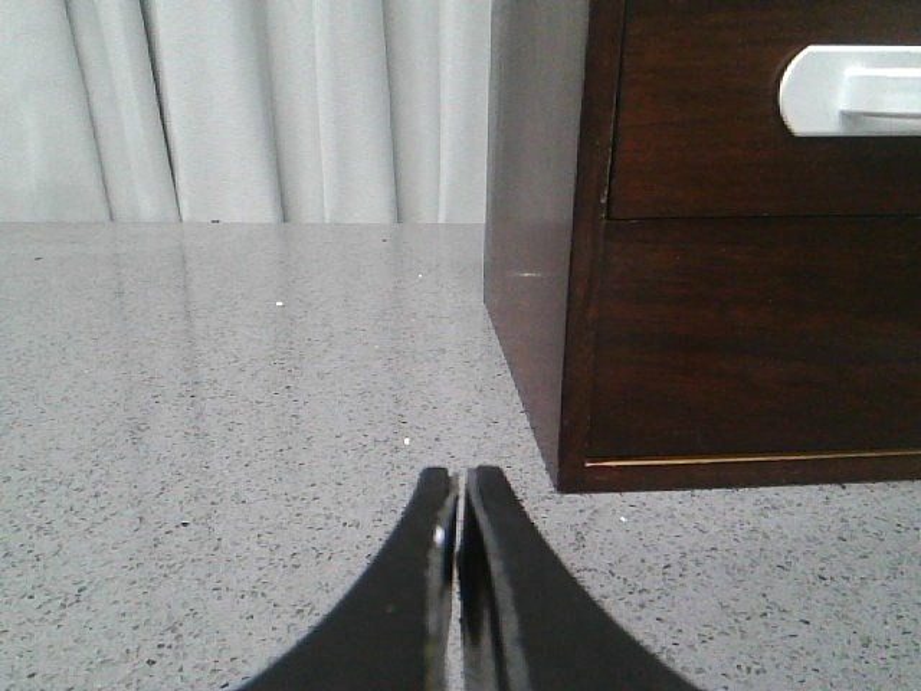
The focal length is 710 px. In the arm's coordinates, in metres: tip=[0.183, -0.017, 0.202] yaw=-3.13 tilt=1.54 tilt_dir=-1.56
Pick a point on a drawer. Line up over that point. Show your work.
Drawer: pixel (720, 117)
Spot straight below the gripper: below the image
Offset right in the image ≈ 0.092 m
Offset up in the image ≈ 0.160 m
Image right, in the arm's axes = (cos(yaw), sin(yaw)) = (cos(-3.13), sin(-3.13)) = (-1.000, -0.012)
Image up, in the arm's axes = (-sin(yaw), cos(yaw)) = (0.012, -1.000)
Move = offset right × image right + offset up × image up = 0.092 × (-1.000, -0.012) + 0.160 × (0.012, -1.000) = (-0.090, -0.161) m
Goal = tip + move = (0.183, -0.017) + (-0.090, -0.161) = (0.093, -0.178) m
Length of the move = √((-0.090)² + (-0.161)²) = 0.184 m
Lined up before the move (within 0.02 m)? 0.184 ≥ 0.02, so no
